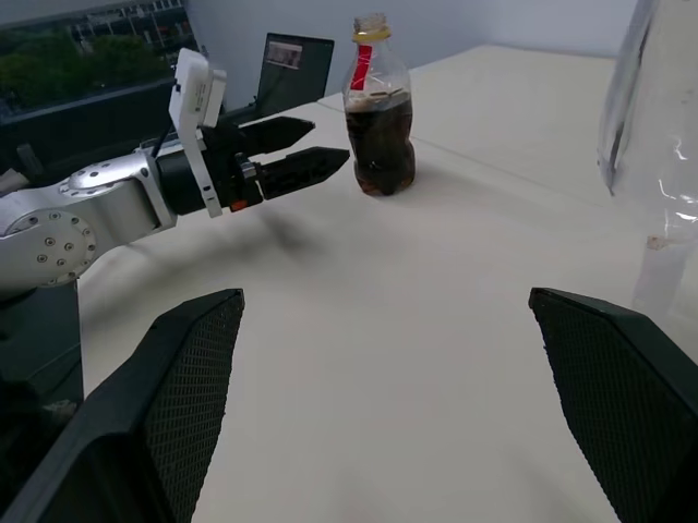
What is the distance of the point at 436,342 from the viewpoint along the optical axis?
256mm

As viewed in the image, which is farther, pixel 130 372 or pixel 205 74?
pixel 205 74

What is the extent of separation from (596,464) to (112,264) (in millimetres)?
414

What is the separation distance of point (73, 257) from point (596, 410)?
338 mm

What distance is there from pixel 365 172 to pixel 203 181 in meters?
0.152

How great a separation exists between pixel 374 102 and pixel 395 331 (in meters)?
0.202

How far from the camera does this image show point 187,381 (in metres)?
0.068

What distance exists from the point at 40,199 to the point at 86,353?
116 mm

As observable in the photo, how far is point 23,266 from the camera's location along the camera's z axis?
0.958ft

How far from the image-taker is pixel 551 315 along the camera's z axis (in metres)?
0.094

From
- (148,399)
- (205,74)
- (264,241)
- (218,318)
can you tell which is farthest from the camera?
(264,241)

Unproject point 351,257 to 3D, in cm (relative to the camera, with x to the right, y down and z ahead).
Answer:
(0.5, -0.3, 34.1)

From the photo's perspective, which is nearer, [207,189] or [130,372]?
[130,372]

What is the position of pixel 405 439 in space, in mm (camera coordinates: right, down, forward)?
(29, 88, 210)

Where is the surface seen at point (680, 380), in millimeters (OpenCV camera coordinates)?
(48, 17, 61)

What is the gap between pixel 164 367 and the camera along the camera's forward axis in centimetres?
6.3

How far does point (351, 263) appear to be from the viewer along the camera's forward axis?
0.334m

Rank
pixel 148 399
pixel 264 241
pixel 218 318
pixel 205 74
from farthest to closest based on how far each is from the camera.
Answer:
pixel 264 241 > pixel 205 74 > pixel 218 318 > pixel 148 399

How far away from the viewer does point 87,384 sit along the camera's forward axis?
0.925 ft

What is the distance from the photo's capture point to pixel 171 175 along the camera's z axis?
0.328m

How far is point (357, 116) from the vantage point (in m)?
0.372

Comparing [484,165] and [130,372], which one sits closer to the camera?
[130,372]
